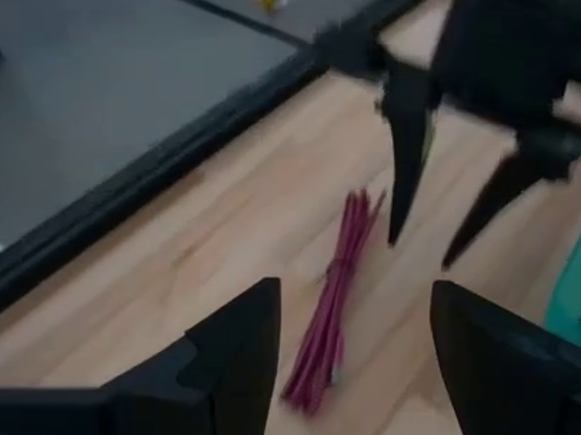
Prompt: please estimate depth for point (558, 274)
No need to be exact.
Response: 299 millimeters

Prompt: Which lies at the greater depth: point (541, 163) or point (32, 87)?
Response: Point (32, 87)

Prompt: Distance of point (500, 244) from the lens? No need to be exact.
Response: 321 millimeters

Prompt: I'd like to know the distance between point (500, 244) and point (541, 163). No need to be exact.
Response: 135 millimeters

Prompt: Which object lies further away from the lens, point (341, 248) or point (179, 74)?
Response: Point (179, 74)

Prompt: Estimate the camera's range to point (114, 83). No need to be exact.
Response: 2065 millimeters

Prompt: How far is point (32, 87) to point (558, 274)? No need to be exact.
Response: 2315 millimeters

